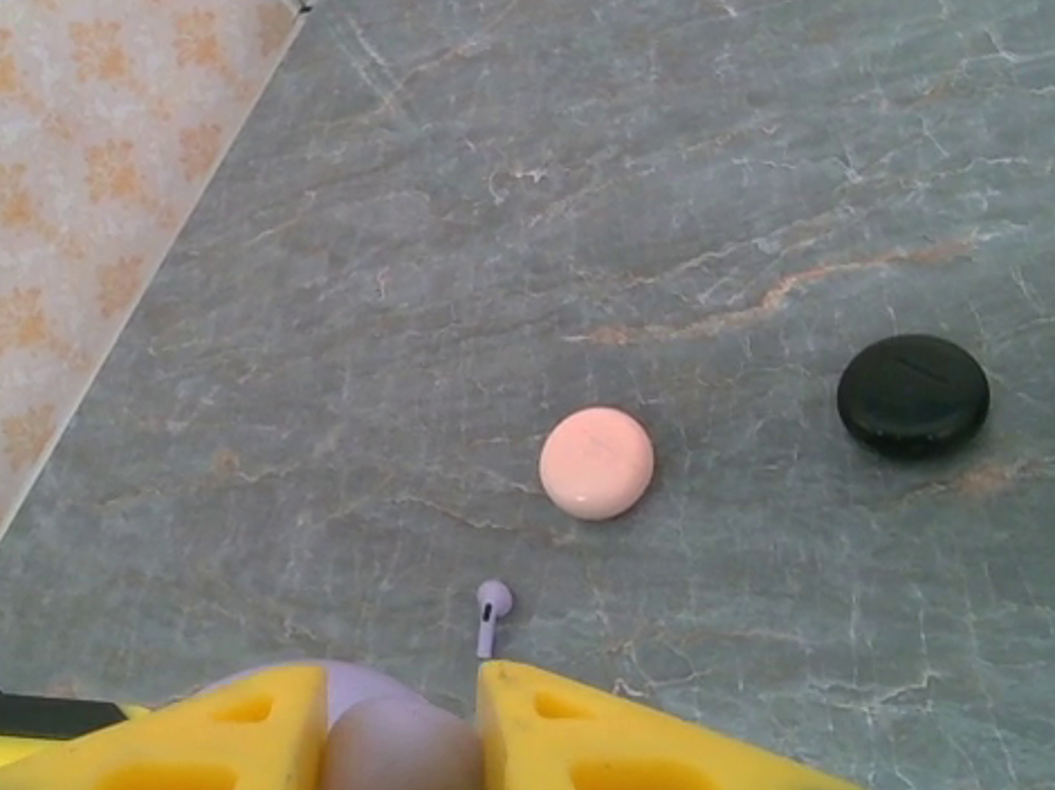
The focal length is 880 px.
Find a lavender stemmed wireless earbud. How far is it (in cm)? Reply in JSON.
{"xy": [396, 768], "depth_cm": 8.5}
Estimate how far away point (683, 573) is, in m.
0.349
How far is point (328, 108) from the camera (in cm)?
64.9
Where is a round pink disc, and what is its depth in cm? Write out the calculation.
Pixel: (600, 465)
Edge pixels: (556, 504), (637, 423)
Size in the image = √((637 − 556)² + (504 − 423)²) = 115 px
Actual size ≈ 4.8 cm
Depth = focal length × actual size ÷ size in the image = 880 × 4.8 ÷ 115 = 36.7 cm
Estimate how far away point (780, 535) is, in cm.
33.7
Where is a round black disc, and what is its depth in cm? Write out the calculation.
Pixel: (914, 398)
Edge pixels: (912, 335), (912, 458)
Size in the image = 458 − 335 = 123 px
Actual size ≈ 4.6 cm
Depth = focal length × actual size ÷ size in the image = 880 × 4.6 ÷ 123 = 32.9 cm
